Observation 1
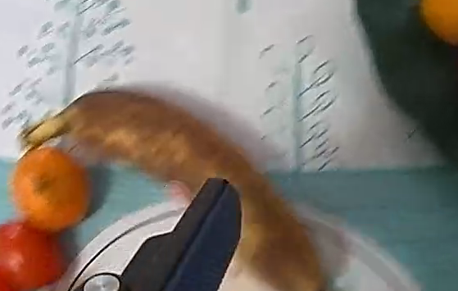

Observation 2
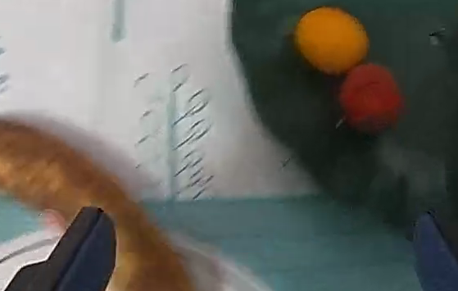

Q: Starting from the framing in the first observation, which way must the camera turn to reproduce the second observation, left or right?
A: right
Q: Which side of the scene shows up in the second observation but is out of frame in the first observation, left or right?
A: right
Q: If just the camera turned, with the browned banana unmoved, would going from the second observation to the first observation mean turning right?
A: no
